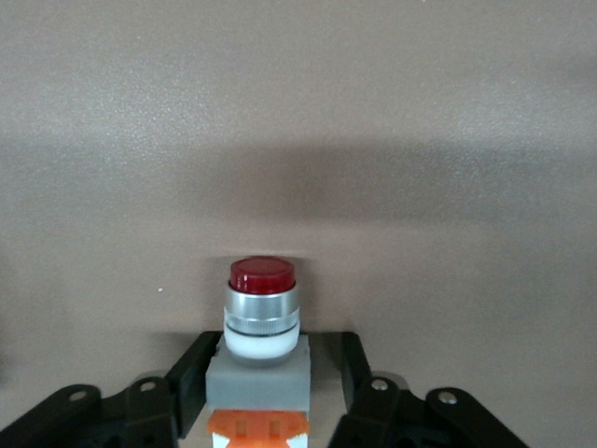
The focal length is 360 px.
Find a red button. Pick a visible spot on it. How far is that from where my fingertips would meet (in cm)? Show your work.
Where the fingertips would meet: at (278, 364), depth ≈ 16.4 cm
Red button: at (254, 274), depth ≈ 12.3 cm
Ahead = object depth − fingertip depth = 12.3 − 16.4 = -4.1 cm
Right of the fingertips ≈ -0.6 cm
Down from the fingertips ≈ -4.6 cm
Straight-line distance = √(ahead² + right² + down²) = √((-4.1)² + (-0.6)² + (-4.6)²) = 6.2 cm
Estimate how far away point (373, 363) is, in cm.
15.6
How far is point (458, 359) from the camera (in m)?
0.157
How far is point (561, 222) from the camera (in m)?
0.146
